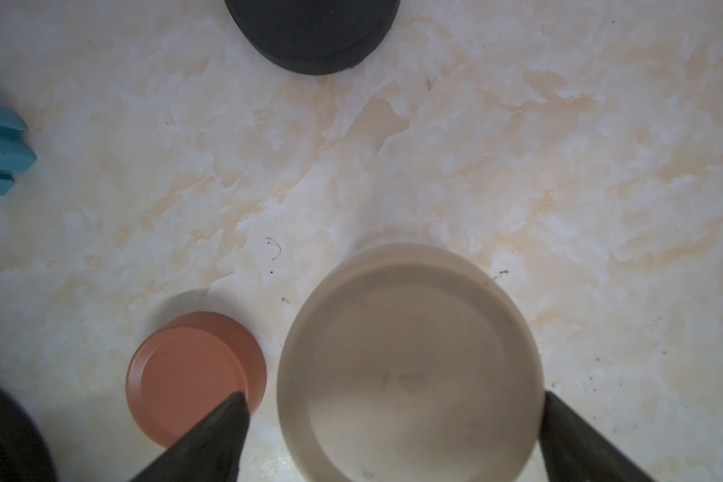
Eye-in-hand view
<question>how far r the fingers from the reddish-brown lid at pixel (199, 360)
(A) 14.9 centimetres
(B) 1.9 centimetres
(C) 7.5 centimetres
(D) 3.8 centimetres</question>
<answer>A</answer>
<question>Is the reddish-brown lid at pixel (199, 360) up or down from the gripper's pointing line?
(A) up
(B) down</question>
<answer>B</answer>
